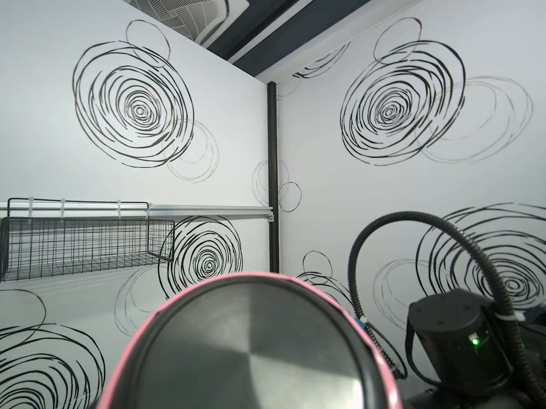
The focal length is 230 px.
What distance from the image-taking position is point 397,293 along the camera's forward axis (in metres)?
0.700

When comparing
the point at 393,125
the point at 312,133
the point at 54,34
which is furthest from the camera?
the point at 312,133

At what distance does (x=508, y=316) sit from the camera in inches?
8.43

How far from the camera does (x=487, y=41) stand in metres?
0.594

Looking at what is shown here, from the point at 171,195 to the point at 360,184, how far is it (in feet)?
1.961

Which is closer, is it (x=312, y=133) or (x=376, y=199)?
(x=376, y=199)

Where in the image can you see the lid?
[243,347]

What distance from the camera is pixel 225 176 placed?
2.691 feet

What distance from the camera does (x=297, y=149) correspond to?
3.069ft

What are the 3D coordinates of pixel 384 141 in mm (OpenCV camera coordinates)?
(330, -178, 731)

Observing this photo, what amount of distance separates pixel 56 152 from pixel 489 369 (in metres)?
0.761

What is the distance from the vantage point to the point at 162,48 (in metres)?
0.660

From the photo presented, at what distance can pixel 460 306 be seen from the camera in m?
0.236

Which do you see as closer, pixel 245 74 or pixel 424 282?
pixel 424 282

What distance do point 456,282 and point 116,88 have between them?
0.986m

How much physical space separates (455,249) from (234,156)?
0.700 meters

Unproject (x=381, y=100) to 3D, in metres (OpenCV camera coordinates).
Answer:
(0.325, -0.296, 0.737)

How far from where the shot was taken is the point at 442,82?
645 millimetres
